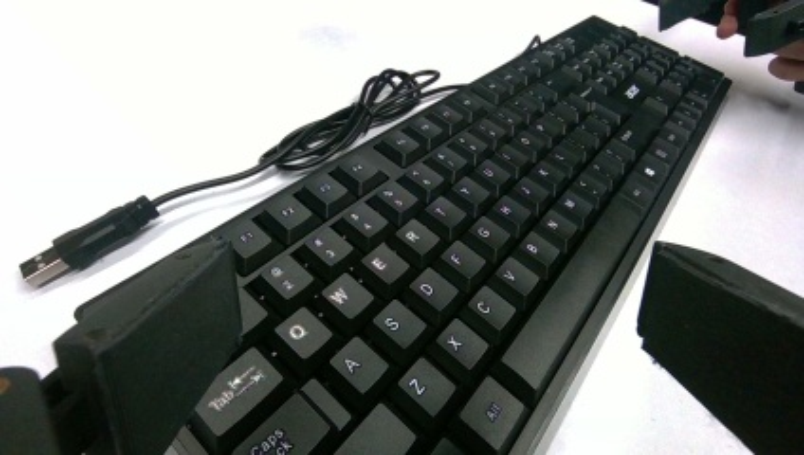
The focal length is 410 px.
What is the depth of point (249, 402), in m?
0.111
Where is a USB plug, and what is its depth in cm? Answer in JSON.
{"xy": [90, 241], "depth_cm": 14.9}
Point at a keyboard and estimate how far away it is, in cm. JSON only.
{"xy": [437, 260], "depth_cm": 15.7}
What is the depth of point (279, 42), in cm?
28.8
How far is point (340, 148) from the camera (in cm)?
20.8
